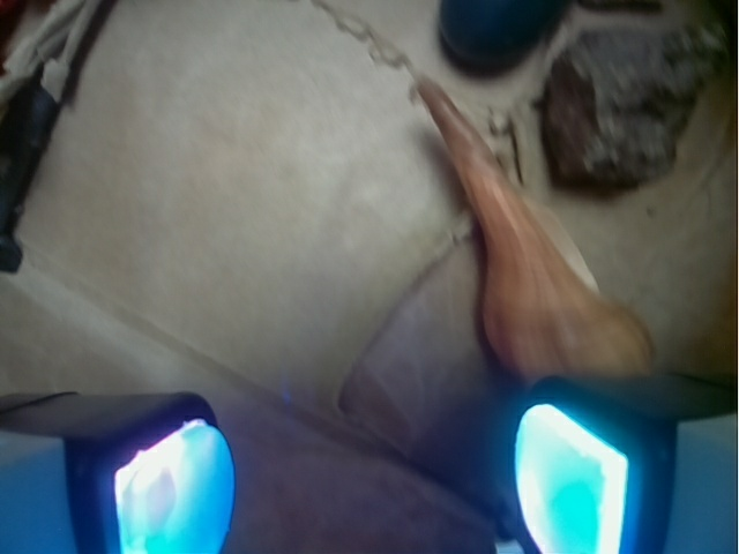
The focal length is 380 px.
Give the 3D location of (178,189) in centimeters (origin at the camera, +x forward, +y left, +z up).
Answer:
(9.6, 4.4, 2.4)

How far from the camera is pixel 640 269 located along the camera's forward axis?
93 mm

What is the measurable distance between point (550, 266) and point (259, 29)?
0.284 ft

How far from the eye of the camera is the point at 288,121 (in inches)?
3.64

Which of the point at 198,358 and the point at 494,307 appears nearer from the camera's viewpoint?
the point at 494,307

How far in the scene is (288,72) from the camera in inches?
3.57

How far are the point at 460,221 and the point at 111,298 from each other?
0.310 feet

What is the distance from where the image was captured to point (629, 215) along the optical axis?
0.301 ft

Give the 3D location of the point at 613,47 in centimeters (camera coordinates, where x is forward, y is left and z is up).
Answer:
(6.6, -5.0, 4.4)

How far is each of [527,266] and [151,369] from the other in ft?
0.33

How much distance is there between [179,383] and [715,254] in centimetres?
14.5

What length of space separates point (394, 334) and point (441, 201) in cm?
3.5

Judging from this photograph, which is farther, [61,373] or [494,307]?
[61,373]

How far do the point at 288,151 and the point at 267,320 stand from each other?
43mm

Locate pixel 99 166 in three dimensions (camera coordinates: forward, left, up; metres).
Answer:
(0.096, 0.066, 0.030)

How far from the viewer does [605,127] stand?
70 mm

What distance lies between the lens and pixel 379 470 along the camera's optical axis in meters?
0.10

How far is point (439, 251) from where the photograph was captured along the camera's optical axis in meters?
0.09

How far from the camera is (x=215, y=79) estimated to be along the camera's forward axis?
0.09 metres

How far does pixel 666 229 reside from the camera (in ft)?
0.30
